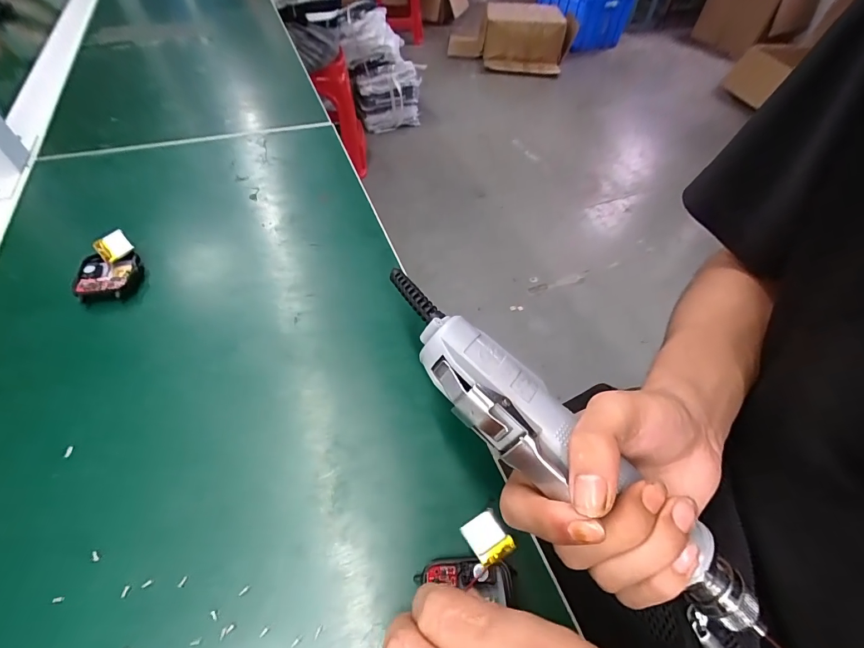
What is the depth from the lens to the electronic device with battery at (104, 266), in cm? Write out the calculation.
Edge pixels: (116, 229), (116, 299)
Actual size across the line of sight ≈ 5.3 cm
Size in the image = 299 − 229 = 70 px
Focal length ≈ 380 px
Distance = focal length × actual size / size in the image = 380 × 5.3 / 70 = 28.8 cm
